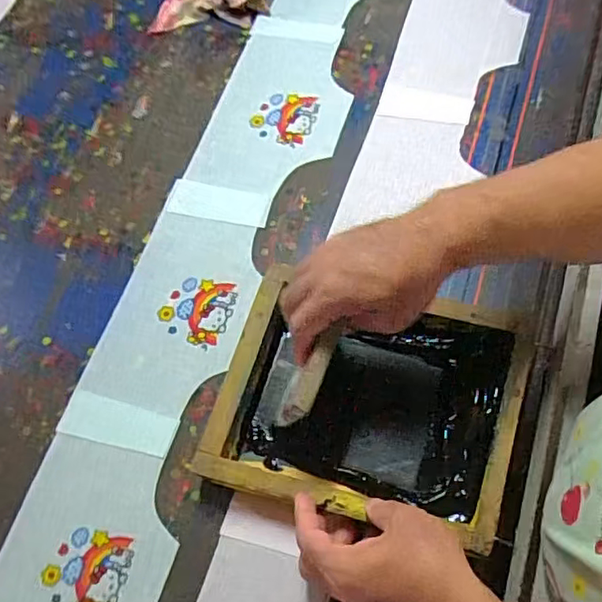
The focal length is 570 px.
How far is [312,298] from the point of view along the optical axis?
1.483 feet

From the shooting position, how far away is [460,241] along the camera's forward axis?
0.431 metres

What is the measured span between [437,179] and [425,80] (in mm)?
186

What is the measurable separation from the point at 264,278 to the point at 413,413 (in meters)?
0.210

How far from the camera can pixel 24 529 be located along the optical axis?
53.7 cm

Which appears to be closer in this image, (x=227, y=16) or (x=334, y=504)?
(x=334, y=504)

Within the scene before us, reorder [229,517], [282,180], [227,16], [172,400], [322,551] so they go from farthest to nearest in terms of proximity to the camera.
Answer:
[227,16]
[282,180]
[172,400]
[229,517]
[322,551]

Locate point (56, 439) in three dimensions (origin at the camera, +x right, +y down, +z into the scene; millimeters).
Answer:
(-244, 144, 580)

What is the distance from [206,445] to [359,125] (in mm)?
438

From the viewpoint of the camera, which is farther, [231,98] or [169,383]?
[231,98]

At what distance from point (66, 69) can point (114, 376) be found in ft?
1.557

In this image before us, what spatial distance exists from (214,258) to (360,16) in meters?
0.403

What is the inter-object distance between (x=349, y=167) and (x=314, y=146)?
54 mm

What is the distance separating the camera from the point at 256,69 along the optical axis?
0.787 m

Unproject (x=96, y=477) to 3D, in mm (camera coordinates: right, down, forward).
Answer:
(-198, 176, 552)

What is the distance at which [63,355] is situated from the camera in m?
0.635

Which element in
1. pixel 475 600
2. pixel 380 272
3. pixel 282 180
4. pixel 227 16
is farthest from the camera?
pixel 227 16

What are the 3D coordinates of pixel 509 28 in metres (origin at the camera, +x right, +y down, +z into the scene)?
(0.278, -0.345, 0.798)

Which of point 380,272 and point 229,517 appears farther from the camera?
point 229,517

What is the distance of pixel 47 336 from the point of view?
0.654m

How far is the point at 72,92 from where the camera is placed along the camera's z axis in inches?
33.00

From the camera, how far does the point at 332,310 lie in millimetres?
444

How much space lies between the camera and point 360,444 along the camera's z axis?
0.529 m
